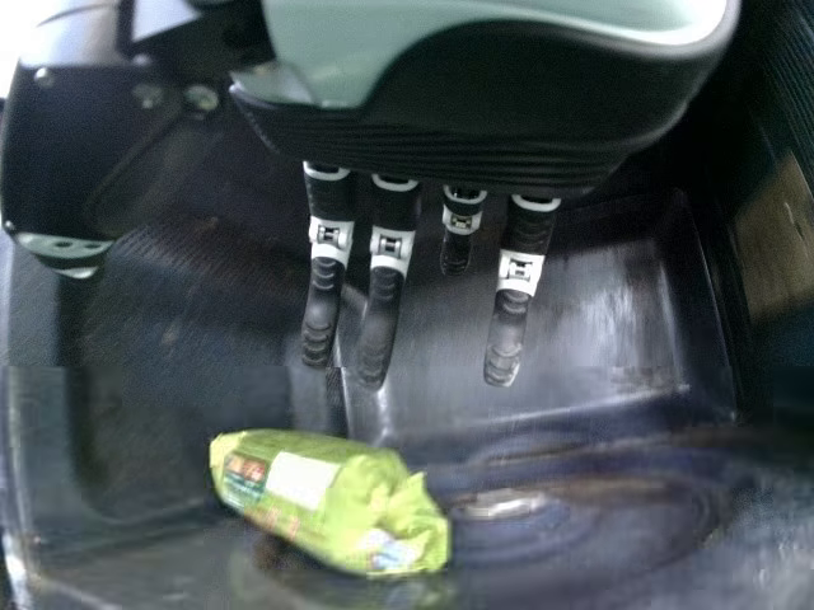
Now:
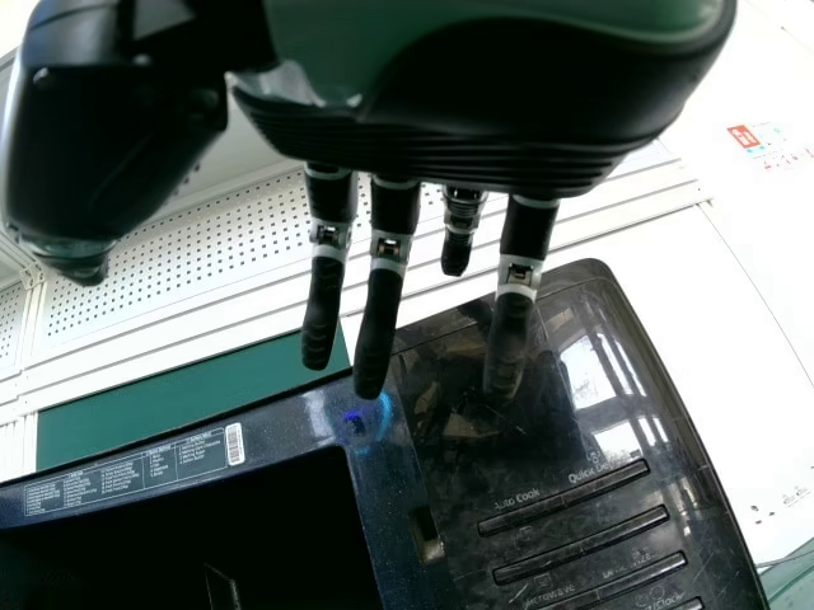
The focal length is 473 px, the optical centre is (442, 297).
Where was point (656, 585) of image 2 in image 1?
out of view
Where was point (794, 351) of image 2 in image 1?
out of view
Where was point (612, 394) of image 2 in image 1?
out of view
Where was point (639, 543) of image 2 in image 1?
out of view
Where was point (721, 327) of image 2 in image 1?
out of view
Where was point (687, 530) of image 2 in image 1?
out of view
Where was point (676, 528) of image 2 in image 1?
out of view
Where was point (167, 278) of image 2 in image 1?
out of view
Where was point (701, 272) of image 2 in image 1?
out of view
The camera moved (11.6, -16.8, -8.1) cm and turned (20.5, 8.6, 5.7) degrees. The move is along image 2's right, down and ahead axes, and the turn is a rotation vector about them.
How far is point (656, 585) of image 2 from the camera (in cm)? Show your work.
Same point in image 1: out of view, so can't triangulate
Depth ≈ 13.2 cm
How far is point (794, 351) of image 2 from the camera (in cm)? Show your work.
Same point in image 1: out of view, so can't triangulate
Depth ≈ 50.3 cm
